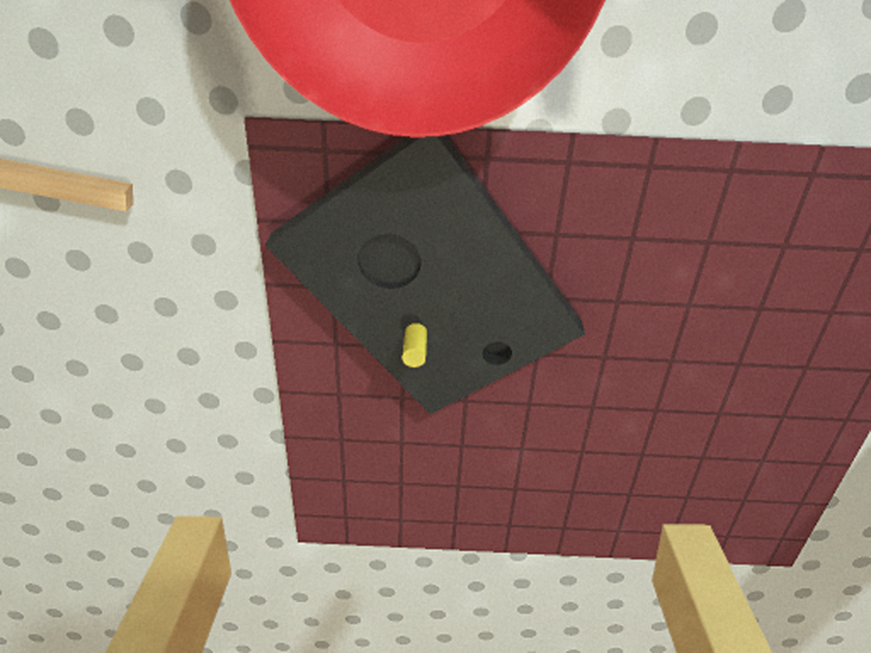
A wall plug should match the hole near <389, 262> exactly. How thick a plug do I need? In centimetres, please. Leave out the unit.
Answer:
2.4
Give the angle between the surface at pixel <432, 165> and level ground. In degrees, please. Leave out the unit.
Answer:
0
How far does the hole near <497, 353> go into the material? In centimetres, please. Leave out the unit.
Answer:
0.7
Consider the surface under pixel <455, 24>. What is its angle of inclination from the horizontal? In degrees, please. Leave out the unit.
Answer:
0
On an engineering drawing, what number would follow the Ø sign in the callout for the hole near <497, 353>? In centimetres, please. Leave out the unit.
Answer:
1.3
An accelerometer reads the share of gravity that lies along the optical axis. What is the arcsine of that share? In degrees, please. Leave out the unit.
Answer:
54
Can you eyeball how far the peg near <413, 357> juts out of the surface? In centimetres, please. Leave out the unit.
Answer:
1.7
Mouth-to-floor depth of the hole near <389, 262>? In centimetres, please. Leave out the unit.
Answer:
0.3
